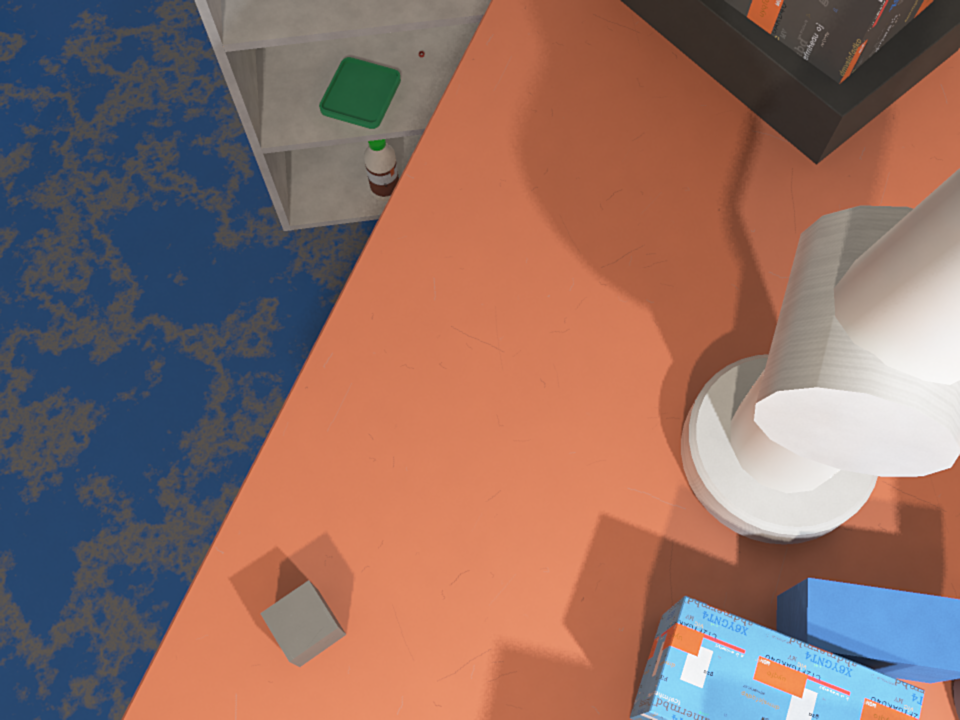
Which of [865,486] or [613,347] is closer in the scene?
[865,486]

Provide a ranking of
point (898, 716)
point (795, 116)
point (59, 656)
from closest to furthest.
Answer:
point (898, 716) → point (795, 116) → point (59, 656)

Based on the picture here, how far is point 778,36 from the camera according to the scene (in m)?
0.690

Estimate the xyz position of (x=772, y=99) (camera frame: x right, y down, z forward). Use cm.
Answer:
(22.2, -19.8, 71.2)

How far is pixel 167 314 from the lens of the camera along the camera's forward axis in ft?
5.451

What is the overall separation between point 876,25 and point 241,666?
591mm

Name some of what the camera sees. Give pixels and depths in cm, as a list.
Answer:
- box (757, 675): 50.0 cm
- cube (303, 624): 55.4 cm

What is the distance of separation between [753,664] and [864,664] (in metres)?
0.084

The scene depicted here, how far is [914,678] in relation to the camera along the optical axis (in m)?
0.561

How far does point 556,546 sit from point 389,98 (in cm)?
108.4

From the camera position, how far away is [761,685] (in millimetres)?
498

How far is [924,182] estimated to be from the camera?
713mm

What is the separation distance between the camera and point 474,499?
24.34 inches

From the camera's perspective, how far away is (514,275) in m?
0.684

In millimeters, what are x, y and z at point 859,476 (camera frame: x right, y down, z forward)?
(237, 73, 586)

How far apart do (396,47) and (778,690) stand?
132.3 cm

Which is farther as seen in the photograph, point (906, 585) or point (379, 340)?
point (379, 340)

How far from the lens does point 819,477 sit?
0.554m
